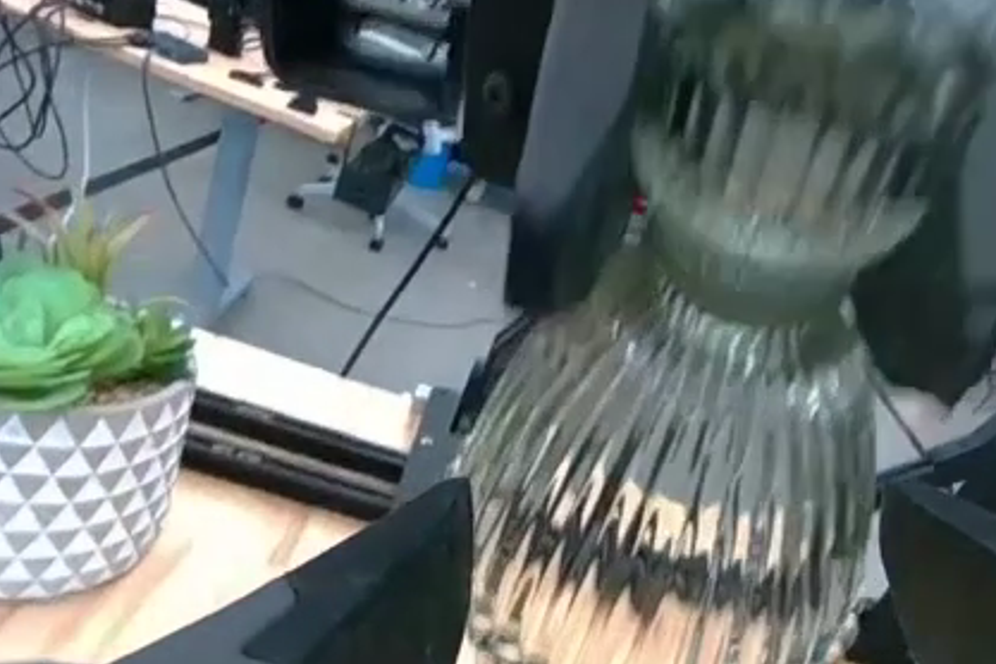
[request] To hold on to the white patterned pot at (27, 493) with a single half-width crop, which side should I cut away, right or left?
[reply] right
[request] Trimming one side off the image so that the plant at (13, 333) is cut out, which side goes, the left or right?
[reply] left
